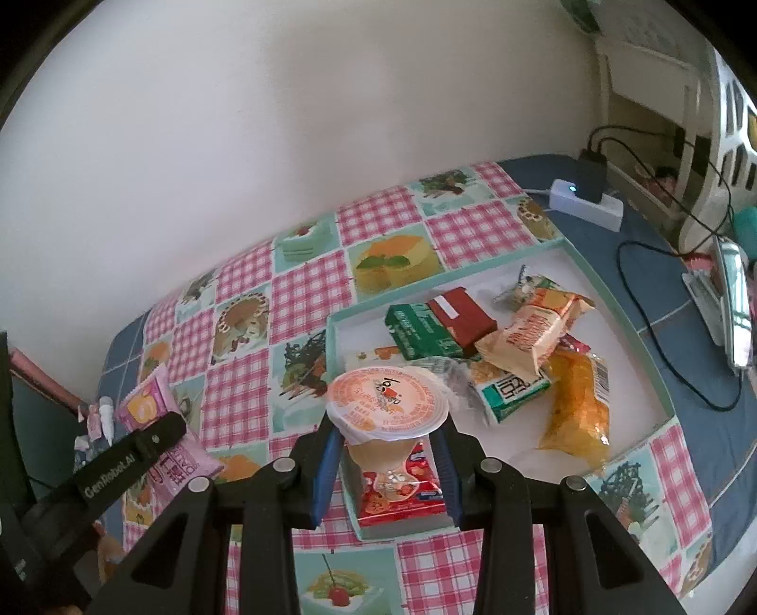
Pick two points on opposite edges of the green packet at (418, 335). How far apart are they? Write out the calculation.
True span ≈ 4.6 cm
Endpoints: (400, 351), (439, 320)
Apparent span = √((439 − 400)² + (351 − 320)²) = 50 px
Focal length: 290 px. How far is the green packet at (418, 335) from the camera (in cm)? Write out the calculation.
Depth = focal length × true span ÷ apparent span = 290 × 4.6 ÷ 50 = 26.7 cm
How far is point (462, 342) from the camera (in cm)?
24.9
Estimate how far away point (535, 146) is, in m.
0.406
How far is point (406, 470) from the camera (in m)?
0.197
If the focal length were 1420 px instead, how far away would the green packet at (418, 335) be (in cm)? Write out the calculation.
Depth = focal length × true span ÷ apparent span = 1420 × 4.6 ÷ 50 = 130.6 cm
